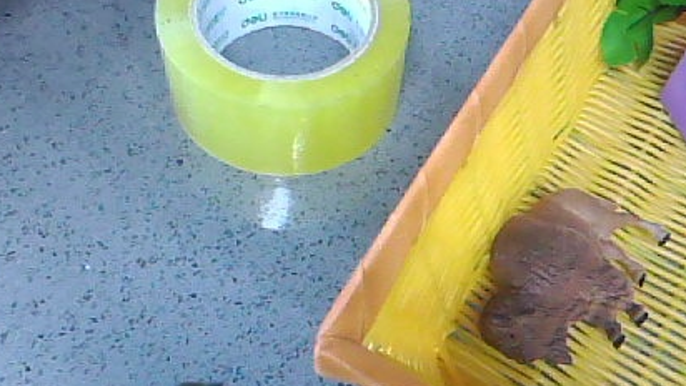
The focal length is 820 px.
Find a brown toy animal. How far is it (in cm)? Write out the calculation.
Location: (553, 258)
Opposite edges: (492, 260), (634, 298)
Size in pixels = √((634 - 492)² + (298 - 260)²) = 147 px
Actual size ≈ 5.4 cm
Depth = focal length · actual size / size in pixels = 820 · 5.4 / 147 = 30.1 cm
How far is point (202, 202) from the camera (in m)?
0.36
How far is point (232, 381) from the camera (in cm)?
31.9
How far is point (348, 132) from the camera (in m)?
0.36
